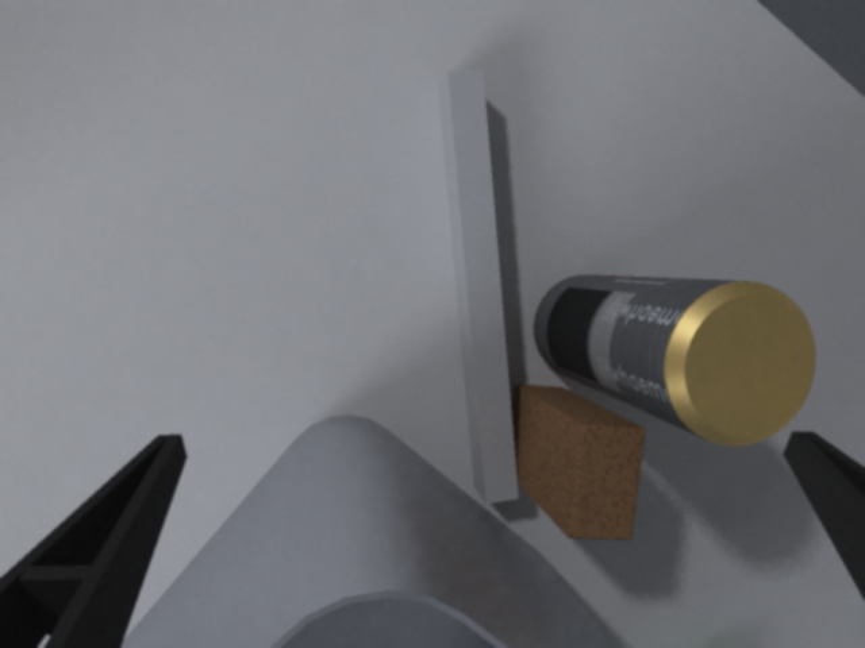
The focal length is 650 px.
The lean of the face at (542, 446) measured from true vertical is 0 deg.
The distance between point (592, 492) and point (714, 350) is 7.8 centimeters.
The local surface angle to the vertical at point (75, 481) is 90 deg.
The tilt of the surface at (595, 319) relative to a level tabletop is 90 deg.
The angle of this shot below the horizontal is 79 deg.
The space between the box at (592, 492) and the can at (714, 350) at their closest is 0.6 centimeters.
